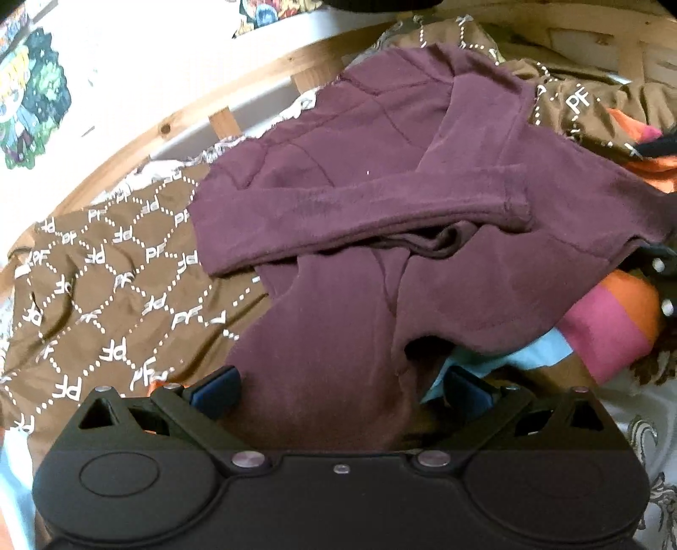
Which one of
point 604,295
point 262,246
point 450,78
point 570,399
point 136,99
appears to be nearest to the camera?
point 570,399

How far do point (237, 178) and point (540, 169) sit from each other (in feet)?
1.214

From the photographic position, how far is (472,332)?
14.0 centimetres

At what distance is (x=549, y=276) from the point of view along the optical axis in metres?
0.146

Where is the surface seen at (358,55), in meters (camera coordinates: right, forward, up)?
(0.035, 0.555, 0.520)

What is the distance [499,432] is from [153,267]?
42.7 centimetres

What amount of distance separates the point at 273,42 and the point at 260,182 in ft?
1.450

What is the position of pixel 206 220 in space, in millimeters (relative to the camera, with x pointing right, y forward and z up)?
(-169, 362, 89)

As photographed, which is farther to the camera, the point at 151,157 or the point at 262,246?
the point at 151,157

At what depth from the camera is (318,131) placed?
406 millimetres

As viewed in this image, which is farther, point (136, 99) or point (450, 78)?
point (136, 99)

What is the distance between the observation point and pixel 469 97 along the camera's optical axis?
12.43 inches

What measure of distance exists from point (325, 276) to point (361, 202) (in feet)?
0.266

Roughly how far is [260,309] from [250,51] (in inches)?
24.03

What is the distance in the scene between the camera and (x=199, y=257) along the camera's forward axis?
338 mm

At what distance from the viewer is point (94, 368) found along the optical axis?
0.250m

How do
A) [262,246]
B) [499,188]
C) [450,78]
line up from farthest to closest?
[450,78]
[262,246]
[499,188]

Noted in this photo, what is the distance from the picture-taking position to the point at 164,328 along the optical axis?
290mm

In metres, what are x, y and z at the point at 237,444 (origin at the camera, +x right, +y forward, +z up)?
(-0.025, 0.066, -0.036)

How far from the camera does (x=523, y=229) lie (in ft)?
0.620

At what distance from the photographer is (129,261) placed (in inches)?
14.34

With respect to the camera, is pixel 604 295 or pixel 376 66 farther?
pixel 376 66

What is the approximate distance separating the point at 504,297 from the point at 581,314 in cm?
4.4
